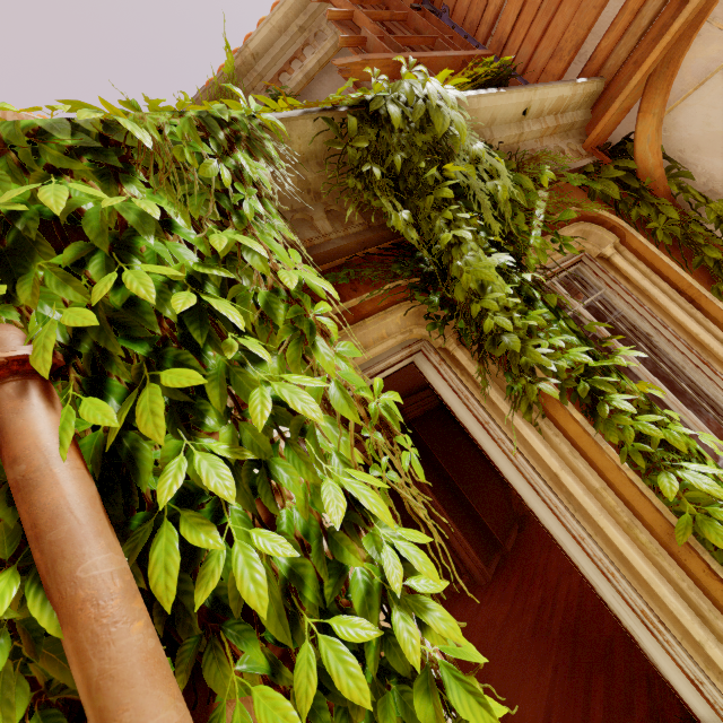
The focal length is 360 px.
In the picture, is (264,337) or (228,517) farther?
(264,337)

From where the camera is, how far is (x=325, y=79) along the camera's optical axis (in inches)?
205

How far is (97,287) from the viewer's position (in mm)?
1168

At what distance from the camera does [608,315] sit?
334cm

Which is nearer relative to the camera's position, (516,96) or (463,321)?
(463,321)

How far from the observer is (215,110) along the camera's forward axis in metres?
1.65

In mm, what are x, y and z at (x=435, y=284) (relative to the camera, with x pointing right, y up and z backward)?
(495, 518, -2418)

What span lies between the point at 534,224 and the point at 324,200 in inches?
69.3

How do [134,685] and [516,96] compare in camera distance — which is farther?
[516,96]

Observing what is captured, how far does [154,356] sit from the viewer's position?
1.22 metres

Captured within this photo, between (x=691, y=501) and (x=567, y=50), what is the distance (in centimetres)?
429

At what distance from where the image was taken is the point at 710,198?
3.53 m

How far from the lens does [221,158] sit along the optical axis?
171 cm

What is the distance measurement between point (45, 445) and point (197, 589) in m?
0.55

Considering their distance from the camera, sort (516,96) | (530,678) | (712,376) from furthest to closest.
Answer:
(530,678) > (712,376) > (516,96)

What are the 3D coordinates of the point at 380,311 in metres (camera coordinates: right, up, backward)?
(0.12, 0.32, -2.31)

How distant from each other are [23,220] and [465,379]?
2295 millimetres

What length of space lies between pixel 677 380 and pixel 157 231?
3.96 metres

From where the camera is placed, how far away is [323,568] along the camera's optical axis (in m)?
1.17

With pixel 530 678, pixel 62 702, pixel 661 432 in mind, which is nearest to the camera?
pixel 62 702

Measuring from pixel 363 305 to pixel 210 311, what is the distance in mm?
1055

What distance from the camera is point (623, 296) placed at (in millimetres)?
3434

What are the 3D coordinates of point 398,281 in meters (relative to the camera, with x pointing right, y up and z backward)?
(0.24, 0.52, -2.36)
